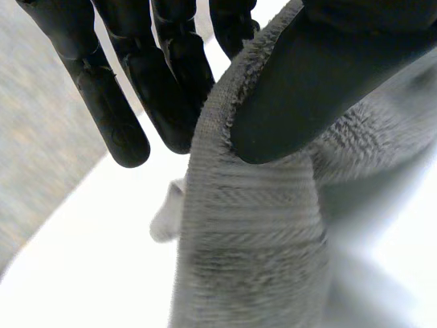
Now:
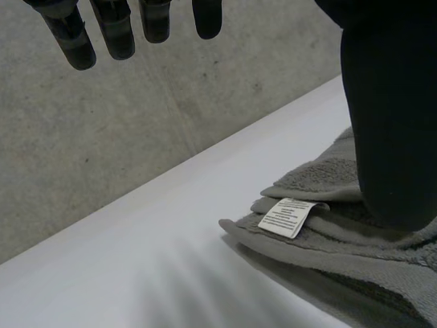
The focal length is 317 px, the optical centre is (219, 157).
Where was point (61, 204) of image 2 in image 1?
[72, 159]
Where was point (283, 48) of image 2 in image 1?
out of view
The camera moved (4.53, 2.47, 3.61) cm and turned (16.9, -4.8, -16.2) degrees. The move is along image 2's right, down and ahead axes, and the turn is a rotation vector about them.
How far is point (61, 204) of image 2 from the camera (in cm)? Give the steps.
Same point in image 1: (72, 159)
Lens distortion: small
Corrected for the turn = (72, 159) rotated by (-16.9, 4.8, 16.2) degrees = (92, 214)
Disparity in x = 92 − 61 = 31 px
Pixels from centre = 92 − 219 = -127 px
Depth = (focal length × move right − pixels from centre × move ahead) ÷ disparity = (317 × 4.53 − (-127) × 3.61) ÷ 31 = (1436.01 − (-458.47)) ÷ 31 = 1894.48 ÷ 31 = 61.1 cm
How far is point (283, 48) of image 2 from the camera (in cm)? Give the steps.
Same point in image 1: out of view, so can't triangulate
Depth ≈ 78.8 cm
